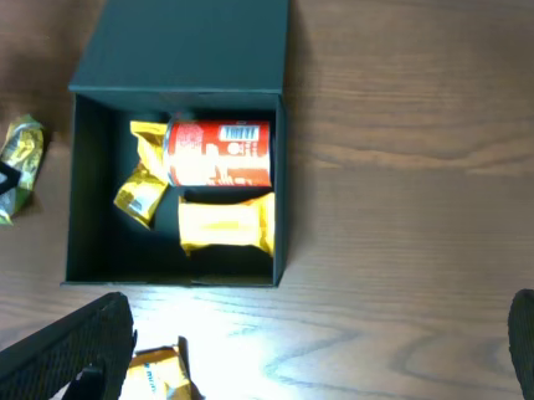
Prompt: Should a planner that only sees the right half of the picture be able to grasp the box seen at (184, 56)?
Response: no

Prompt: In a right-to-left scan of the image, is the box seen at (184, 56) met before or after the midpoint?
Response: after

